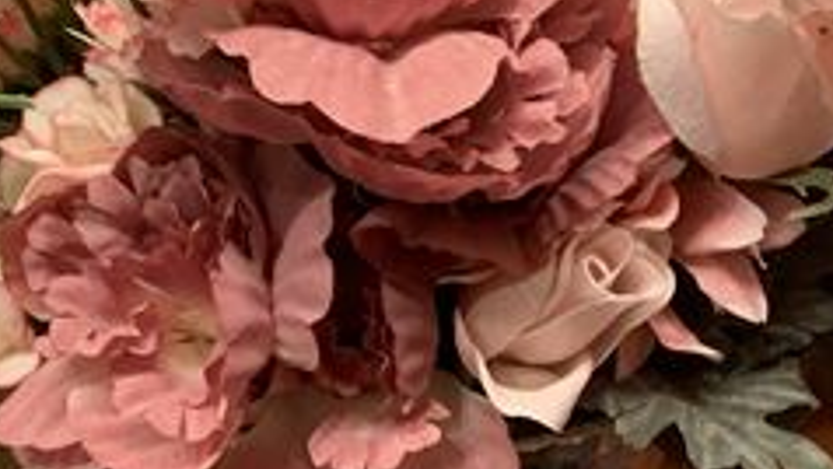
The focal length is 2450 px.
Question: Checking: how far is the white rose at [561, 323] from my camera right now?
[A] 314.6 centimeters
[B] 150.3 centimeters
[C] 71.8 centimeters
[D] 34.3 centimeters
Answer: [C] 71.8 centimeters

Question: Can you tell how far the green leaf at [729, 425] is from the camera?
[A] 105.9 centimeters
[B] 73.8 centimeters
Answer: [B] 73.8 centimeters

Question: Checking: how far is pixel [673, 390] from my camera right now?
[A] 75.3 centimeters
[B] 37.7 centimeters
[C] 150.6 centimeters
Answer: [A] 75.3 centimeters

